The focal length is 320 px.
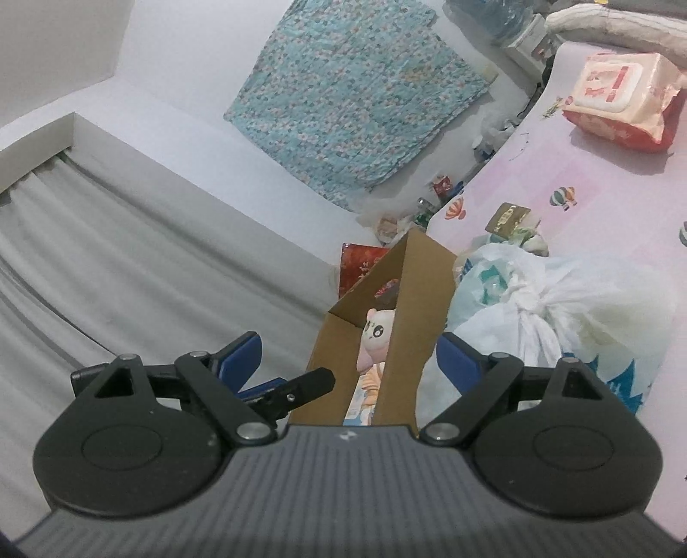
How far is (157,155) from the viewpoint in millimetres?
1580

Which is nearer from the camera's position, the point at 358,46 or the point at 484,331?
the point at 484,331

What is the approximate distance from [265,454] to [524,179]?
53.6 centimetres

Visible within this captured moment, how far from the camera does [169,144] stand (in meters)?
1.670

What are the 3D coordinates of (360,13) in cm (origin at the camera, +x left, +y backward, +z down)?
(-6.8, -139.2, -140.9)

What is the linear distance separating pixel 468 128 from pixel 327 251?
3.656 feet

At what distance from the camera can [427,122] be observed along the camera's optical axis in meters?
1.720

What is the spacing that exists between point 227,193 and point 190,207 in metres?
0.238

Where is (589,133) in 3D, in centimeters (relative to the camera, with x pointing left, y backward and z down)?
(-33.9, -32.9, -18.5)

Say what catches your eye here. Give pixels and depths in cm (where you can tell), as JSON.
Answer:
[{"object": "red wipes pack", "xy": [618, 99]}, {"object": "box", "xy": [408, 309], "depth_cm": 36.3}, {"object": "plush", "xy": [378, 331], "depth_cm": 49.2}]

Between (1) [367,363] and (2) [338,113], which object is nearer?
(1) [367,363]

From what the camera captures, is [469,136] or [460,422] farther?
[469,136]

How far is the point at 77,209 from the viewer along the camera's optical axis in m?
1.358

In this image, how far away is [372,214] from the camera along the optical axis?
7.055ft

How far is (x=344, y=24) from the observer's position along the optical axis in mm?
1452

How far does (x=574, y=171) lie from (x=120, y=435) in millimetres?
488

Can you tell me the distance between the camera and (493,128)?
1.528 meters

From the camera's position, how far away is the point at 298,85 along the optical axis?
5.661ft
